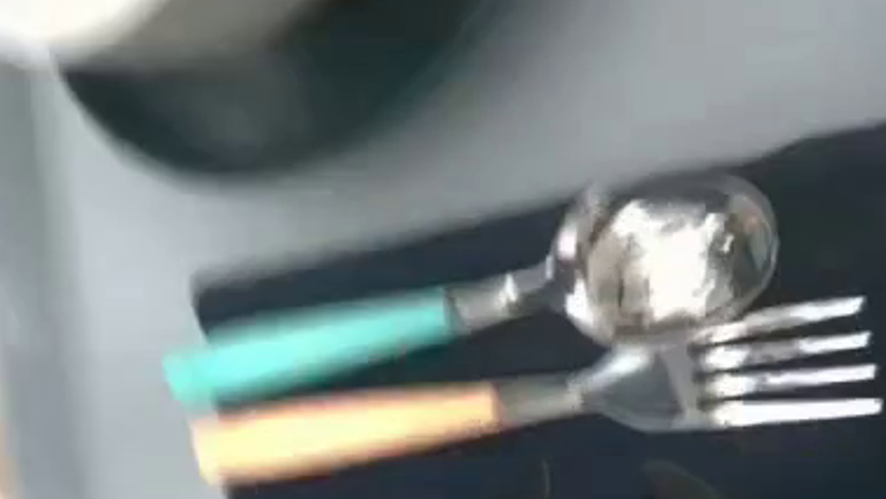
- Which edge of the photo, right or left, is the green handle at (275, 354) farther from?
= right
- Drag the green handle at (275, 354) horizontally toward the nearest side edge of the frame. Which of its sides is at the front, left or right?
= left
